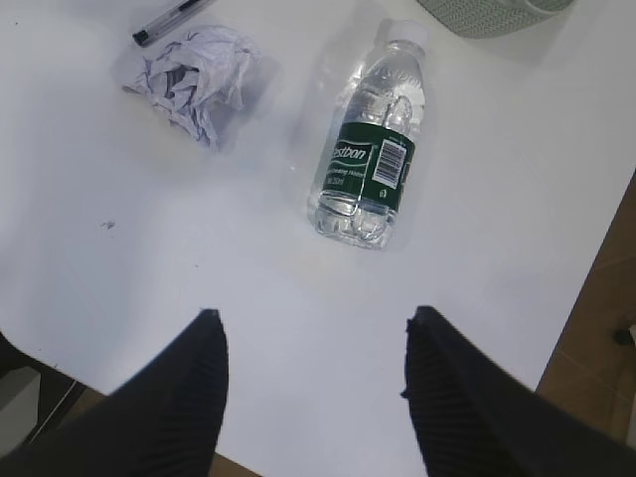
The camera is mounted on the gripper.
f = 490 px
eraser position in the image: can't see any eraser
